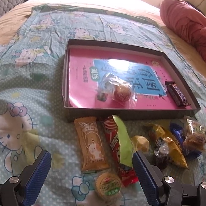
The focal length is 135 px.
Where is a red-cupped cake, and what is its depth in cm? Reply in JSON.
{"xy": [121, 93], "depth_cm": 22.5}
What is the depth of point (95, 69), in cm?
28.9
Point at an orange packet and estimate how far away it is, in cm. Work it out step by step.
Location: (92, 144)
Edges: (87, 117), (96, 171)
Size in the image = √((96 − 87)² + (171 − 117)²) = 55 px
Actual size ≈ 7.9 cm
Depth = focal length × actual size ÷ size in the image = 135 × 7.9 ÷ 55 = 19.4 cm
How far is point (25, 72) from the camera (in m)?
0.251
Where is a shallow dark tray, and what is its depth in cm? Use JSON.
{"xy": [124, 114], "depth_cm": 21.2}
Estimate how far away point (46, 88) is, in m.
0.251
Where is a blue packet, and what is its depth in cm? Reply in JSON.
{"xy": [182, 140], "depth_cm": 20.3}
